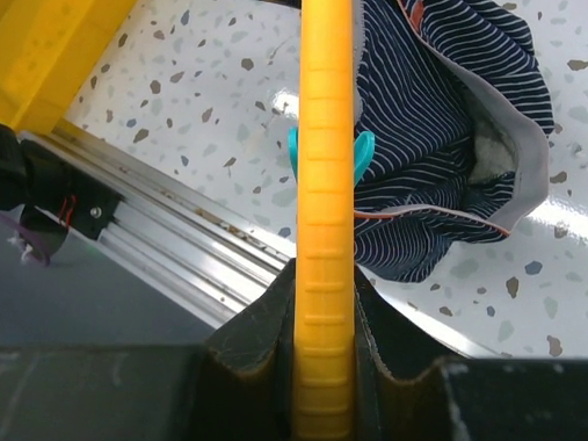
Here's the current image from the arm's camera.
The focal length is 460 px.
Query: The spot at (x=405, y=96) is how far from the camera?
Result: I'd estimate 306 millimeters.
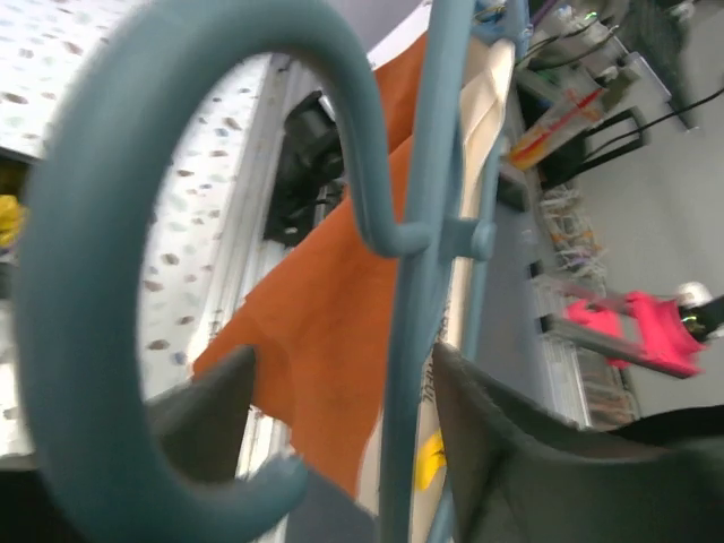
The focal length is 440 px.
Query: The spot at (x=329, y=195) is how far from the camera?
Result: I'd estimate 631 millimeters.
